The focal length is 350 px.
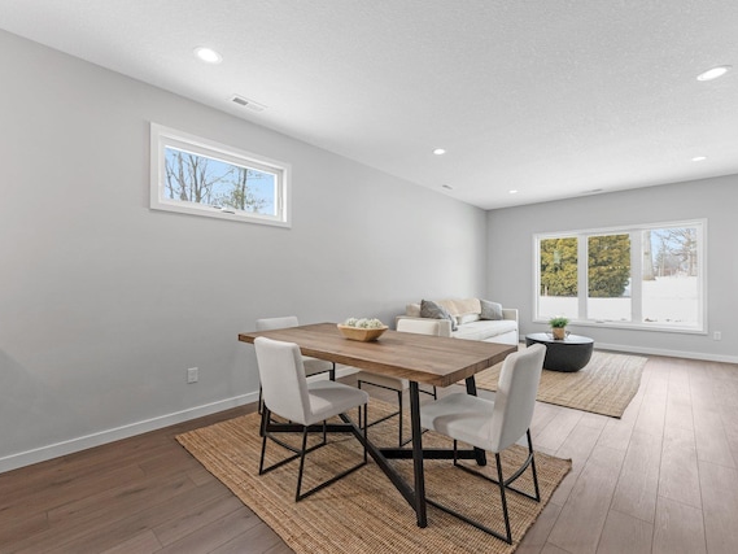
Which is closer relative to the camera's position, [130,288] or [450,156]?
[130,288]

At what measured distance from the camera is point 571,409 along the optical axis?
304 cm

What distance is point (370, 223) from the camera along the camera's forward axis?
4.52 meters

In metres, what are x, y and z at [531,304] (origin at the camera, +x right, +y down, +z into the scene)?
(3.11, 0.52, 6.49)

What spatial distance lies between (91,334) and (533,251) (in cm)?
653

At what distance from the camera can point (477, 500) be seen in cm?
178

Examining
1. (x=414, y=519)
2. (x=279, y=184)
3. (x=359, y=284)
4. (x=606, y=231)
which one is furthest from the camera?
(x=606, y=231)

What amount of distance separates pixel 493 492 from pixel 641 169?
4.70 metres

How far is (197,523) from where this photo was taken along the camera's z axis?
169 centimetres

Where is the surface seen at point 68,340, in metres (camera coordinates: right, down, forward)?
(-2.01, 0.42, 2.38)

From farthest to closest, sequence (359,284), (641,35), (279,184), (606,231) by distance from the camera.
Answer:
(606,231), (359,284), (279,184), (641,35)

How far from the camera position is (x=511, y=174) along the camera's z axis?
472 centimetres

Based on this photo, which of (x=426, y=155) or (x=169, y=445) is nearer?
(x=169, y=445)

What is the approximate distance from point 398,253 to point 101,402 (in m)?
3.59

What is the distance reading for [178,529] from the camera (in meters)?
1.65

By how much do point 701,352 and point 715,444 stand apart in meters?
3.46

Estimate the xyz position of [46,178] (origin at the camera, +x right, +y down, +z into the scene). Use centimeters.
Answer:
(-209, -64, 232)

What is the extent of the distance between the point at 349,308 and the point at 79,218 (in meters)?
2.60

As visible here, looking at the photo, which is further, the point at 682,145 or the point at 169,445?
the point at 682,145

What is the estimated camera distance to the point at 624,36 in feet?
6.70

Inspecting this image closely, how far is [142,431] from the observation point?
2.66 meters

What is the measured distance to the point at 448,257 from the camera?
600cm

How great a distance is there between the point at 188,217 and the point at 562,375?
4323mm
